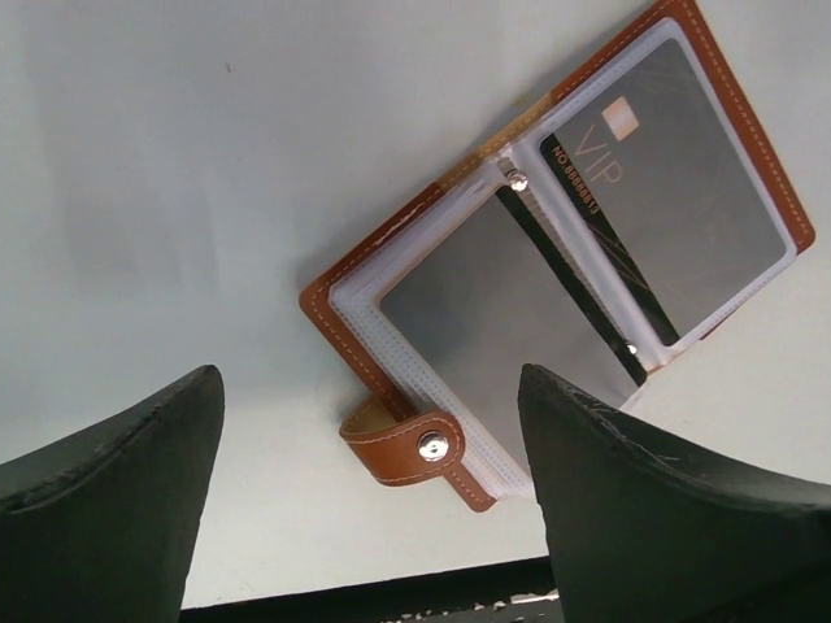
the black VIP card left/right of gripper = right
